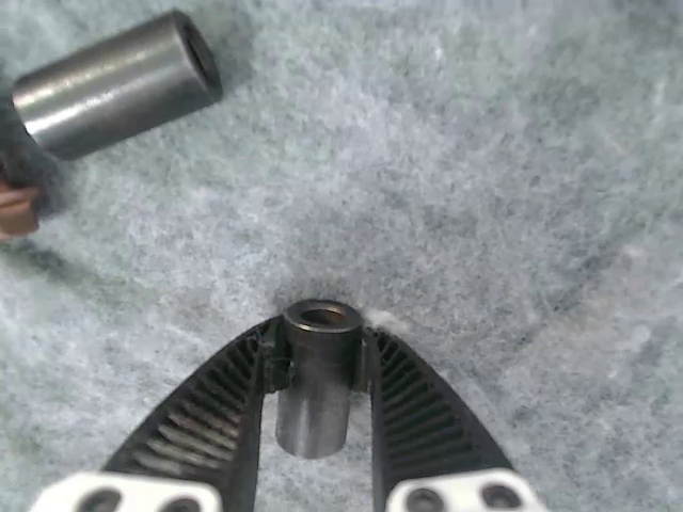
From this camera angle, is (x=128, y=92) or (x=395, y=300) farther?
(x=395, y=300)

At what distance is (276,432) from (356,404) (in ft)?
0.07

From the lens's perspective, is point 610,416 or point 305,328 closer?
point 305,328

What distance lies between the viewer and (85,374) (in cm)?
12.8

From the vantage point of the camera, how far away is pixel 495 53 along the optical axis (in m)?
0.10

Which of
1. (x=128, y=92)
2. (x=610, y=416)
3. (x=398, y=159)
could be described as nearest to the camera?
(x=128, y=92)

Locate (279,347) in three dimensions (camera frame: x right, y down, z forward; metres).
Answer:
(-0.017, 0.021, 0.111)

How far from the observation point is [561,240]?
0.388 ft

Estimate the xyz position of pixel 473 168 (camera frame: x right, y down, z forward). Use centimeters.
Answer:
(2.9, -2.1, 11.3)

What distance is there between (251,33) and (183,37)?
1.9 centimetres

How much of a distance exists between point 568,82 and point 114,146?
103 millimetres

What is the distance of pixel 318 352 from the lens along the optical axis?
0.356ft

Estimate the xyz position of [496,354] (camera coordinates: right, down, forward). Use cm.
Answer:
(3.8, 2.6, 12.7)

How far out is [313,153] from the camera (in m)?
0.11

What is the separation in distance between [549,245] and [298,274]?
62 millimetres

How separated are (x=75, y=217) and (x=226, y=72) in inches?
1.99

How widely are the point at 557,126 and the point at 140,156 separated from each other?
0.314 feet

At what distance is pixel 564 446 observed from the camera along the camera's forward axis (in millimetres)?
136

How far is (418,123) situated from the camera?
0.11m

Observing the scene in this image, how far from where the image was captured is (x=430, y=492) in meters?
0.07

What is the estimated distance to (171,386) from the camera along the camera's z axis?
129 millimetres

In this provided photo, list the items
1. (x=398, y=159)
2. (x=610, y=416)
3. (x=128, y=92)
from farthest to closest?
(x=610, y=416)
(x=398, y=159)
(x=128, y=92)
